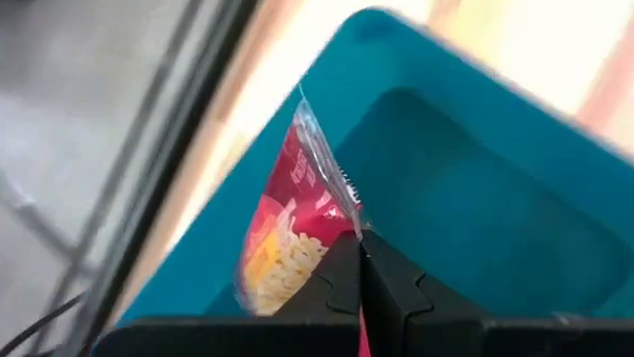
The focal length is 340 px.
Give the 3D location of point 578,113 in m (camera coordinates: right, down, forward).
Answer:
(0.139, -0.035, 0.175)

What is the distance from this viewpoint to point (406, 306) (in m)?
0.061

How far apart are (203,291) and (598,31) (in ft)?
0.896

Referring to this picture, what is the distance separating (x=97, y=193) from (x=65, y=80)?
2.078 feet

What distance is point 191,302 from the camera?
0.220m

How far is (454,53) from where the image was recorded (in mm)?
142

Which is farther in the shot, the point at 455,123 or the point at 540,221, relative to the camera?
the point at 455,123

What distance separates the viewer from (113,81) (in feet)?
5.196

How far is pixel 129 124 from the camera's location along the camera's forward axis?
151.4cm

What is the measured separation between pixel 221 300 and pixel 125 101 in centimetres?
157.2

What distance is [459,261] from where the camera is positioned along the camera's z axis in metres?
0.188

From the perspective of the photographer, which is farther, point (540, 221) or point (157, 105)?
point (157, 105)

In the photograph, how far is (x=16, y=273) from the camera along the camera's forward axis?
68.17 inches

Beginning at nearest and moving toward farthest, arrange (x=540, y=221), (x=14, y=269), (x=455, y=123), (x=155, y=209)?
(x=540, y=221), (x=455, y=123), (x=155, y=209), (x=14, y=269)

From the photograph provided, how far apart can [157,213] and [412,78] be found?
0.221m

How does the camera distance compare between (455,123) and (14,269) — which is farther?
(14,269)

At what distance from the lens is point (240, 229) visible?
0.669ft

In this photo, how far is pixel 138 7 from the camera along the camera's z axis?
1.570m

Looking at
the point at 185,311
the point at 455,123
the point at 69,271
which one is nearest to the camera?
the point at 455,123

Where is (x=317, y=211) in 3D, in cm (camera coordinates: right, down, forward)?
(0.0, 1.0, 10.7)

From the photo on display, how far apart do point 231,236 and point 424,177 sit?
4.69 inches

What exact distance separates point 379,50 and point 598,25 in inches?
4.70

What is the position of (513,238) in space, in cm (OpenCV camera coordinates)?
(10.6, 3.2, 17.9)
